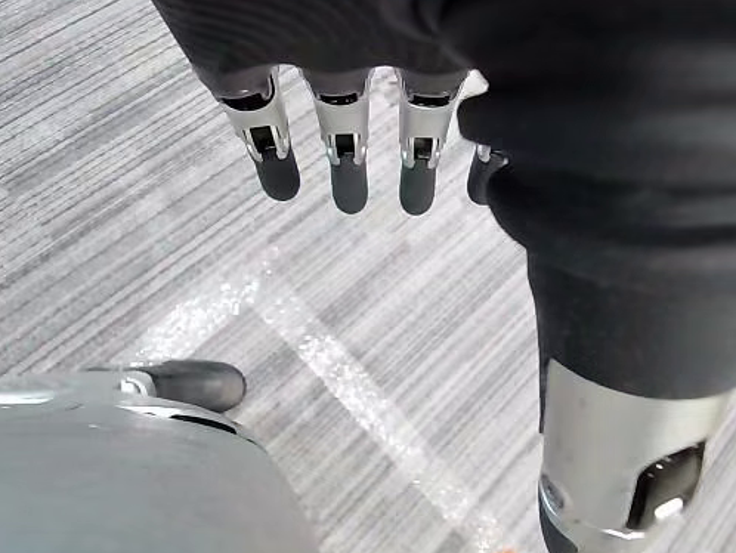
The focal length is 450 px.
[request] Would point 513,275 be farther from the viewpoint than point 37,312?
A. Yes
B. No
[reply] A
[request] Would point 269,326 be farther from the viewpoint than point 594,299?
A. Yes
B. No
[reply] A
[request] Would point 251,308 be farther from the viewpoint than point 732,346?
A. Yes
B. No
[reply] A
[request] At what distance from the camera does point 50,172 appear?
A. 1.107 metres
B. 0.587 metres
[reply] B
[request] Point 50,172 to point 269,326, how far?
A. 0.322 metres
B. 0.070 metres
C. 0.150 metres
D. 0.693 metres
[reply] A
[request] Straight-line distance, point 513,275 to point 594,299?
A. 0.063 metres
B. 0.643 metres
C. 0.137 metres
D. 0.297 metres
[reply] B
